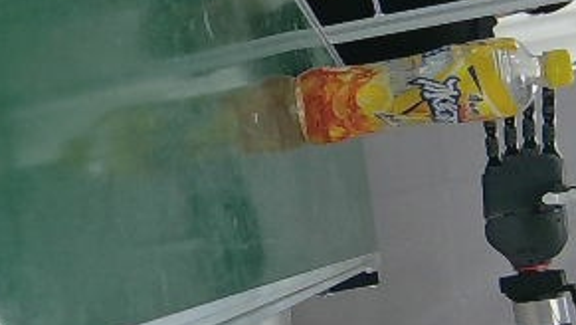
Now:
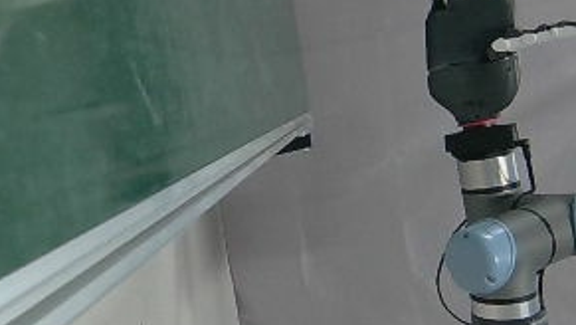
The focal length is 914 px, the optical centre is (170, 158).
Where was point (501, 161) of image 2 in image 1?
[553, 303]
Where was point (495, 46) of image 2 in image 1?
[545, 199]
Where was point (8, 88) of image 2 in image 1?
[182, 212]
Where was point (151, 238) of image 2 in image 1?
[248, 317]
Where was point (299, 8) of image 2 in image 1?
[370, 159]
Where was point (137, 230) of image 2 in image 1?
[240, 309]
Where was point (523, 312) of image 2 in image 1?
out of view
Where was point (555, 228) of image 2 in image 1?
out of view
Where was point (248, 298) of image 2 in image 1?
out of view
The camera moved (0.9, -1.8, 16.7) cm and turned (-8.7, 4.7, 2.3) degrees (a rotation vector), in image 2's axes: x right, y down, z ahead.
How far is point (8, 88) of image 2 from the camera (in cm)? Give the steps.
Same point in image 1: (182, 212)
Lens distortion: small
With the camera's turn undone = (182, 212) rotated by (8.7, -4.7, -2.3) degrees = (106, 74)
Shift in x = 106 - 8 = 98 px
Pixels from centre = 106 - 170 = -64 px
Depth = (focal length * move right - pixels from centre * move ahead) / shift = (914 * 0.9 - (-64) * 16.7) / 98 = (822.6 - (-1068.8)) / 98 = 1891.4 / 98 = 19.3 cm
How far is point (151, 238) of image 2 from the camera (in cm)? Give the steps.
Same point in image 1: (248, 317)
Lens distortion: small
With the camera's turn undone = (248, 317) rotated by (8.7, -4.7, -2.3) degrees = (176, 175)
Shift in y = 175 - 238 = -63 px
Pixels from centre = 175 - 158 = 17 px
Depth = (focal length * move down - pixels from centre * move ahead) / shift = (914 * (-1.8) - 17 * 16.7) / (-63) = (-1645.2 - 283.9) / (-63) = -1929.1 / (-63) = 30.6 cm
